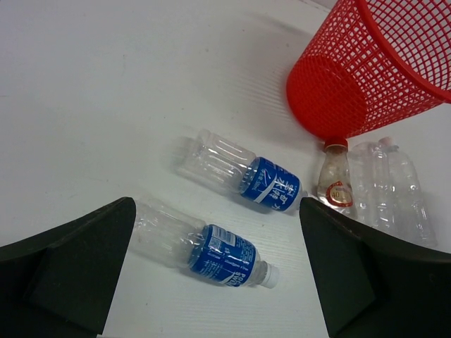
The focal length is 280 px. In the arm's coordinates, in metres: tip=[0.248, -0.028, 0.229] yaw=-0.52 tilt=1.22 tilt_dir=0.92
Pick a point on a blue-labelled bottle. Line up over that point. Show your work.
Blue-labelled bottle: pixel (176, 239)
Going straight down, the gripper lands at: (164, 237)
Offset right in the image ~ 0.016 m
Offset up in the image ~ -0.002 m
Image right, in the arm's axes = (cos(yaw), sin(yaw)) = (cos(-0.52), sin(-0.52)) = (0.868, -0.497)
Image up, in the arm's axes = (-sin(yaw), cos(yaw)) = (0.497, 0.868)
Move = offset right * image right + offset up * image up = 0.016 * (0.868, -0.497) + (-0.002) * (0.497, 0.868) = (0.013, -0.010) m
Goal = tip + move = (0.248, -0.028) + (0.013, -0.010) = (0.261, -0.038) m
Length of the move = sqrt(0.013**2 + (-0.010)**2) = 0.016 m
Lined up before the move (within 0.02 m)? 0.016 < 0.02, so yes
